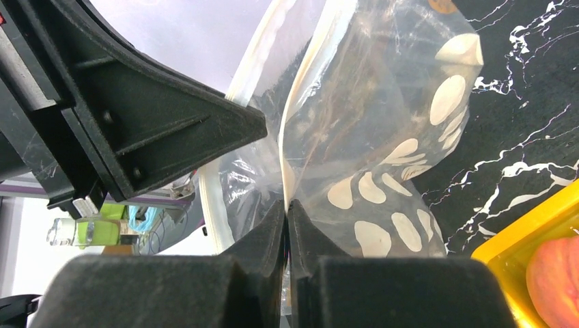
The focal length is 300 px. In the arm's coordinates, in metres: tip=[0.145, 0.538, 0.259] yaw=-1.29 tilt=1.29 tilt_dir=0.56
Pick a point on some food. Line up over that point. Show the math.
Food: at (554, 264)
Going straight down, the gripper lands at: (430, 230)
Offset right in the picture ≈ 0.095 m
Offset up in the picture ≈ -0.034 m
Picture right, in the arm's axes = (cos(yaw), sin(yaw)) = (cos(-1.29), sin(-1.29)) = (0.277, -0.961)
Picture up, in the arm's axes = (-sin(yaw), cos(yaw)) = (0.961, 0.277)
Move = offset right * picture right + offset up * picture up = 0.095 * (0.277, -0.961) + (-0.034) * (0.961, 0.277) = (-0.006, -0.101) m
New position = tip + move = (0.145, 0.538) + (-0.006, -0.101) = (0.139, 0.437) m
Length of the move = sqrt((-0.006)^2 + (-0.101)^2) = 0.101 m
Lined up to begin with (within 0.02 m)? 0.101 >= 0.02, so no
